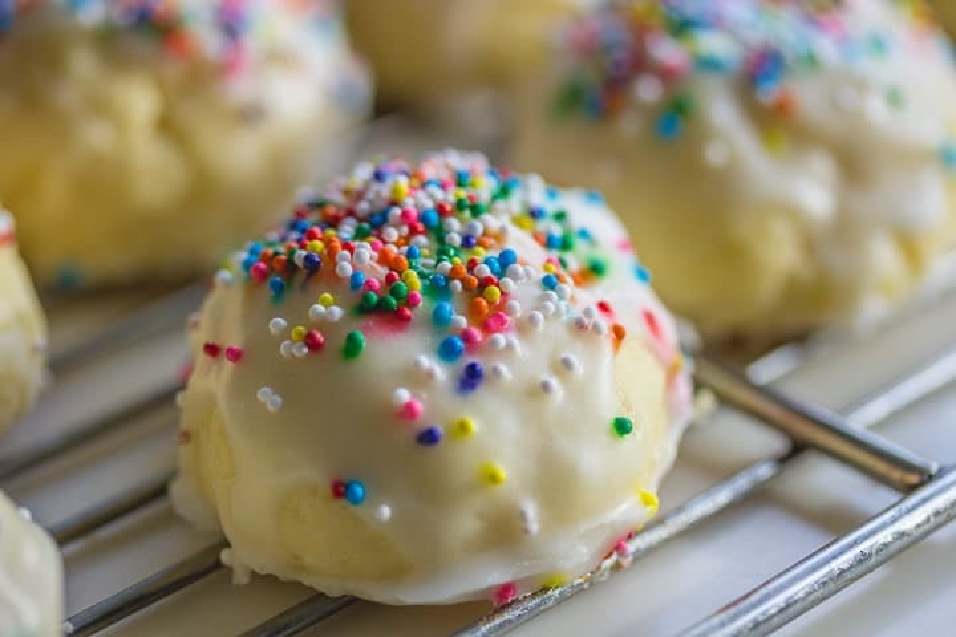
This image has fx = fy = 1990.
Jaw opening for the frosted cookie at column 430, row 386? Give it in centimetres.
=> 4.3 cm
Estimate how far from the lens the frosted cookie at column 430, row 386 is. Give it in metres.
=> 0.166 m
